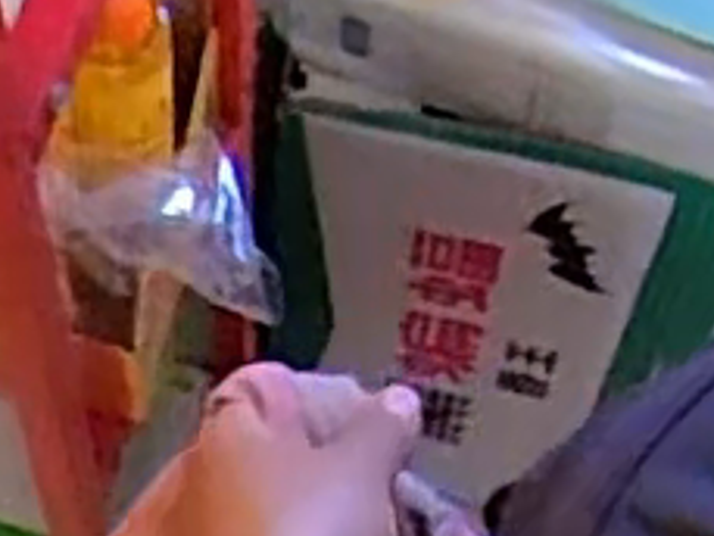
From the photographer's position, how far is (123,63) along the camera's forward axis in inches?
27.84

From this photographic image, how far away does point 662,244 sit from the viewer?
1113 mm

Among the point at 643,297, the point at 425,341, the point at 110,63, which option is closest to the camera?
the point at 110,63

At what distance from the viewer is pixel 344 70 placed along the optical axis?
110.7cm

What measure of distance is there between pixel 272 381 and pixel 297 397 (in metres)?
0.013

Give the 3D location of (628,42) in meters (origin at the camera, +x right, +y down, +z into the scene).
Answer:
(0.149, -0.124, 1.012)

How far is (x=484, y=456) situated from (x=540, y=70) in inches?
17.61

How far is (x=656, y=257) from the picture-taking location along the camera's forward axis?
3.694ft

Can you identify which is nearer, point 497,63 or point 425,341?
point 497,63

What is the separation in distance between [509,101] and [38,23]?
54.3 cm

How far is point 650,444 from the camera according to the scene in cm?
30.4

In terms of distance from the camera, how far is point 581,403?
1.303 m

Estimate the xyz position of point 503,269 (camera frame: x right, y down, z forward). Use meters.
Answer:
(0.094, 0.001, 1.172)

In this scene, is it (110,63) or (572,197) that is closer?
(110,63)

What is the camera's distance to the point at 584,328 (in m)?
1.212

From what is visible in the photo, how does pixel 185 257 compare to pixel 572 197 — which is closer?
pixel 185 257

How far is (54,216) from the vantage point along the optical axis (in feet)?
2.280

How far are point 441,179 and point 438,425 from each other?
1.139 feet

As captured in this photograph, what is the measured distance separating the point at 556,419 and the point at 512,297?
0.172 meters

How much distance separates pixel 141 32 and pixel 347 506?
0.890 ft

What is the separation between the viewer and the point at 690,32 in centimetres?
101.9

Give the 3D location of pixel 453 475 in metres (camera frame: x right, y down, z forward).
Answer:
(0.075, 0.161, 1.412)

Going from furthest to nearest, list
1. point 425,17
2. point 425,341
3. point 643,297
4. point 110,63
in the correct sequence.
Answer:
1. point 425,341
2. point 643,297
3. point 425,17
4. point 110,63
